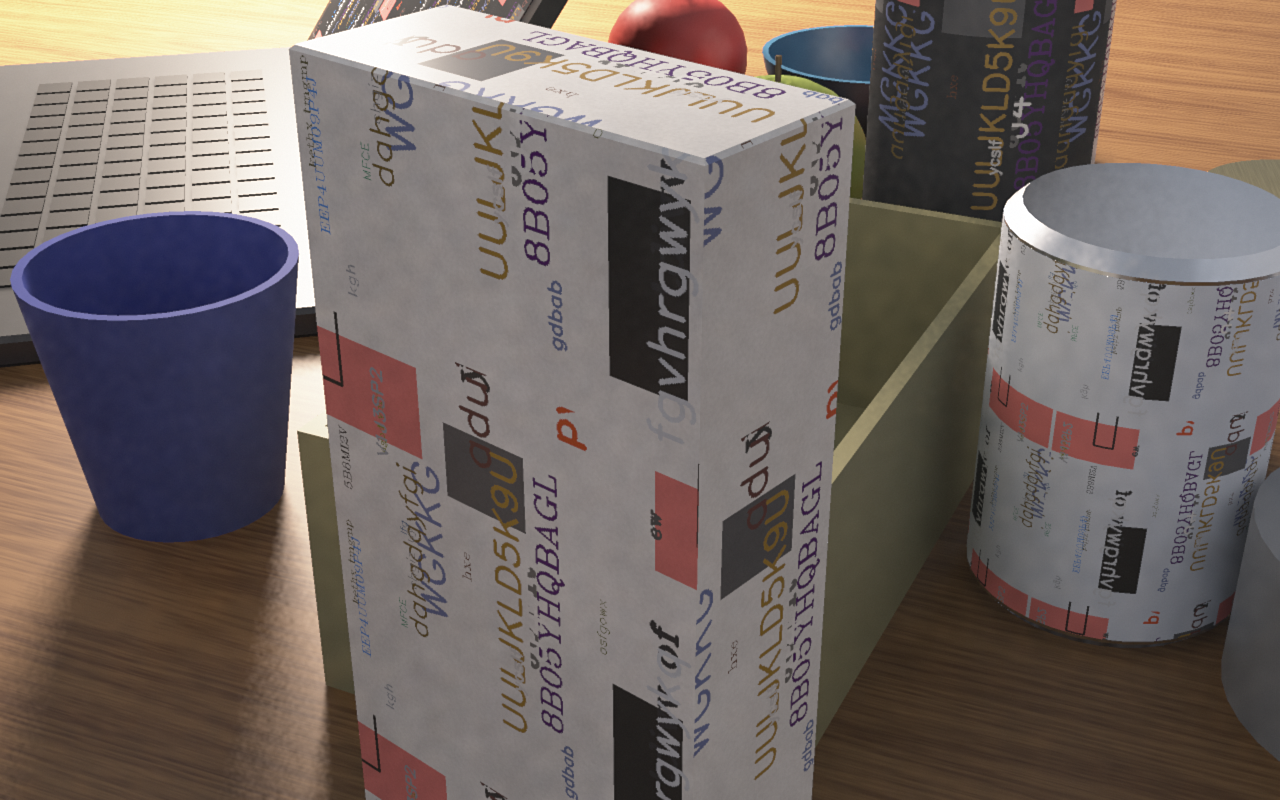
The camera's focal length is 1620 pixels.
<question>Which object has the greater depth, the cup @ <171, 379> or pixel <108, 53>?</question>
<answer>Pixel <108, 53></answer>
<question>Is the can @ <1127, 400> less than 20 cm out from the lens? (yes/no)</question>
<answer>No</answer>
<question>How far from the camera would you say pixel <1052, 374> is?</question>
<answer>39.6 cm</answer>
<question>What's the range from the camera to pixel <338, 303>?</question>
<answer>30.1 cm</answer>
<question>the depth at pixel <1038, 549>?</question>
<answer>41.8 cm</answer>
<question>Tell me the distance from the camera to pixel <755, 120>.</question>
<answer>24.5 cm</answer>
<question>For this image, determine the depth of pixel <686, 231>.</question>
<answer>23.7 cm</answer>
